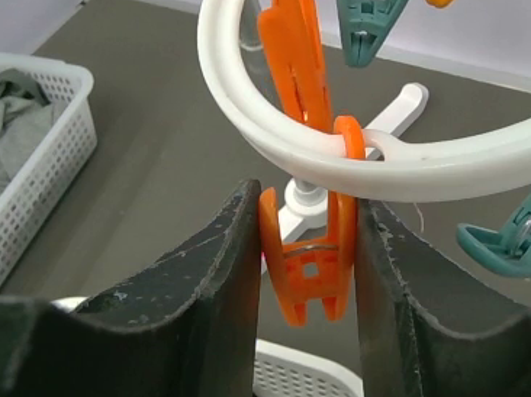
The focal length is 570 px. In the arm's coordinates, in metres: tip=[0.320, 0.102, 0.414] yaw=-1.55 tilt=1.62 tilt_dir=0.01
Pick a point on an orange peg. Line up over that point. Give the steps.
Orange peg: at (330, 255)
Going straight down, the gripper lands at: (310, 193)
Offset right in the picture ≈ 0.005 m
Offset up in the picture ≈ -0.018 m
Picture right, in the arm's axes = (cos(yaw), sin(yaw)) = (cos(-1.55), sin(-1.55)) = (0.021, -1.000)
Picture up, in the arm's axes = (-sin(yaw), cos(yaw)) = (1.000, 0.021)
Move = offset right × picture right + offset up × picture up = 0.005 × (0.021, -1.000) + (-0.018) × (1.000, 0.021) = (-0.018, -0.005) m
Target = tip + move = (0.320, 0.102) + (-0.018, -0.005) = (0.302, 0.097) m
Length of the move = √((-0.018)² + (-0.005)²) = 0.019 m
Lined up before moving (within 0.02 m)? 0.019 < 0.02, so yes
